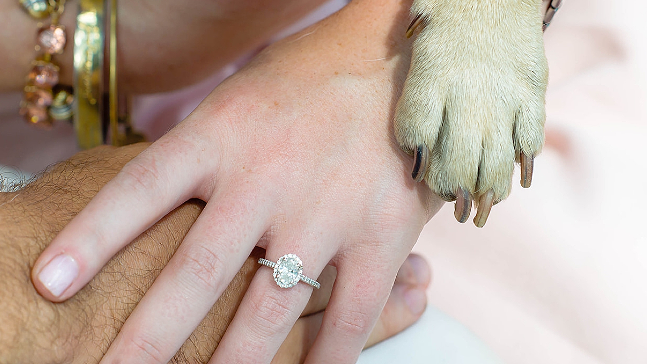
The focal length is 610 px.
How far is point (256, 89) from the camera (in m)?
0.200
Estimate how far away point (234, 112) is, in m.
0.193
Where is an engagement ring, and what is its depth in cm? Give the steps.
Position in the image: (288, 271)
Endpoints: (259, 259), (319, 285)
Span in pixels = sqrt((319 - 259)^2 + (285 - 259)^2) = 65 px
Real span: about 1.9 cm
Distance from the camera = focal length * real span / span in pixels = 610 * 1.9 / 65 = 17.8 cm
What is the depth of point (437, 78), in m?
0.175
